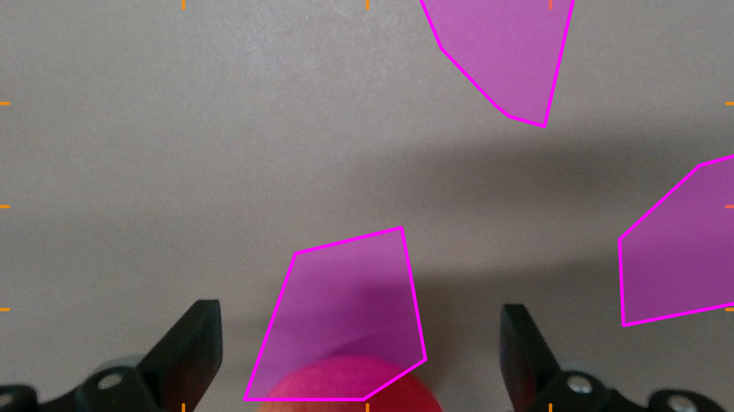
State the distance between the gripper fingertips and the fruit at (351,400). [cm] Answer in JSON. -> {"result_cm": 3.2}
